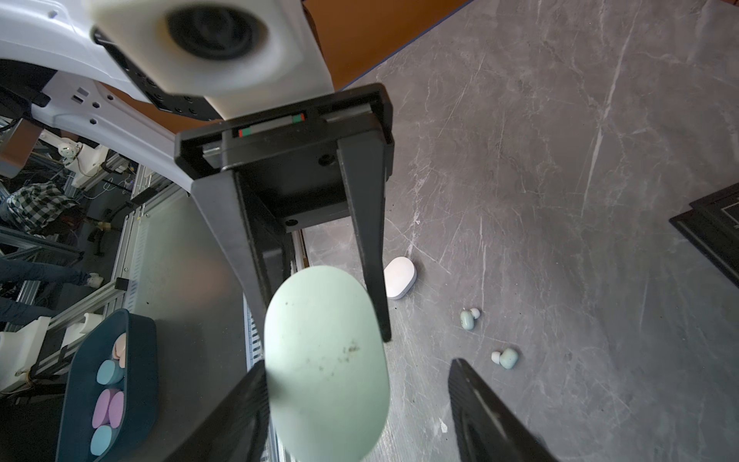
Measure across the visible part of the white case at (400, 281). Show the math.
Actual span ≈ 5.2 cm
Endpoints: (398, 257), (402, 296)
Span in pixels = √((402 − 398)² + (296 − 257)²) = 39 px
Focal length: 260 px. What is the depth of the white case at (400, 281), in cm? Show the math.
Depth = focal length × actual span ÷ span in pixels = 260 × 5.2 ÷ 39 = 34.7 cm
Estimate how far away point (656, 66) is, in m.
0.36
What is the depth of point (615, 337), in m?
0.27
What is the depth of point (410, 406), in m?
0.32
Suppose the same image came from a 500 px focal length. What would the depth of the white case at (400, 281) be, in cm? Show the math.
Depth = focal length × actual span ÷ span in pixels = 500 × 5.2 ÷ 39 = 66.7 cm
